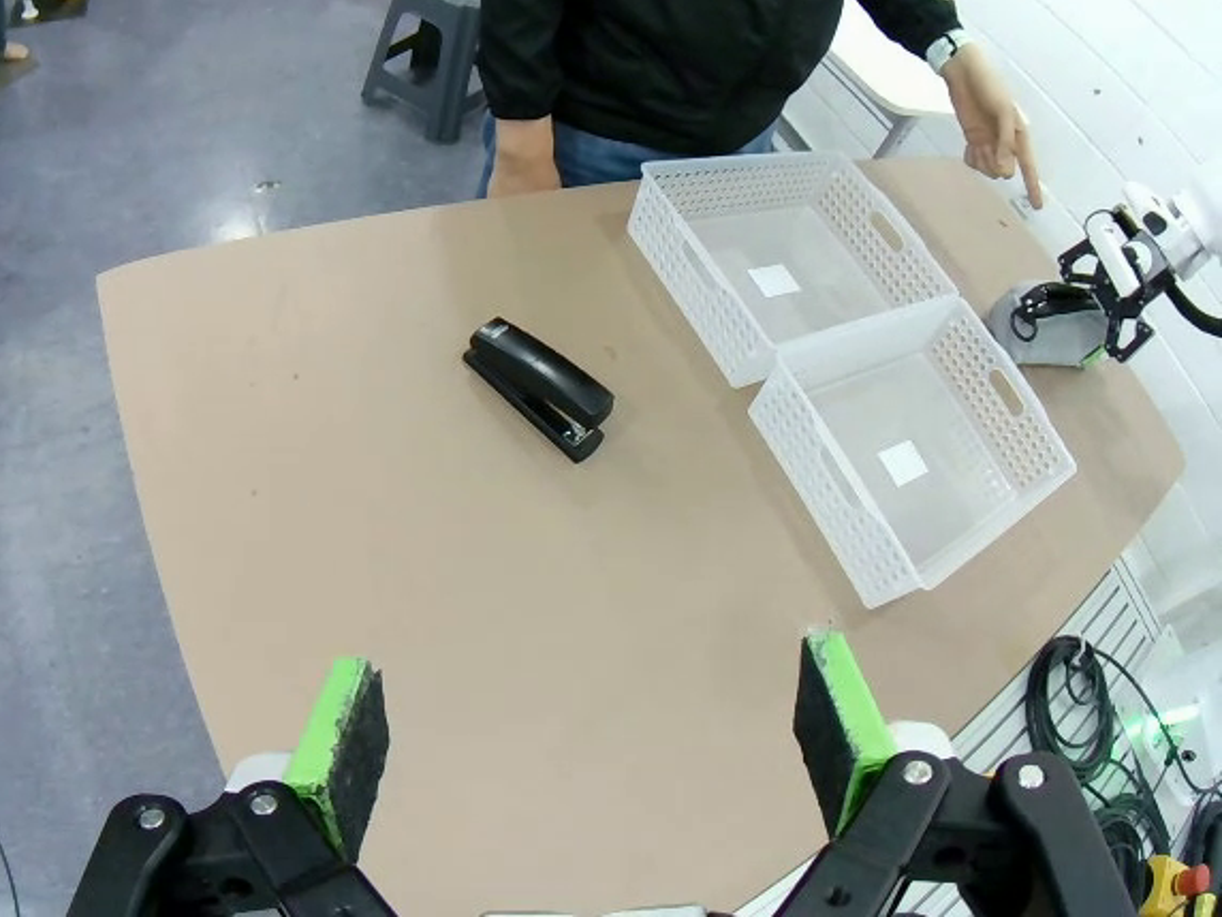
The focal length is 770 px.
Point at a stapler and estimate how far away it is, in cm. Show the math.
Position in the image: (535, 390)
Opposite edges: (518, 409), (565, 357)
Size in the image = sqrt((565 - 518)**2 + (409 - 357)**2) = 70 px
Physical size ~ 5.3 cm
Depth = focal length * physical size / size in the image = 770 * 5.3 / 70 = 58.3 cm
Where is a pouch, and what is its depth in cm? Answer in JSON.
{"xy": [1052, 319], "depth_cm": 74.8}
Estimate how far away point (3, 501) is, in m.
1.258
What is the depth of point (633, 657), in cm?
49.6
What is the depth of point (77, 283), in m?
1.543
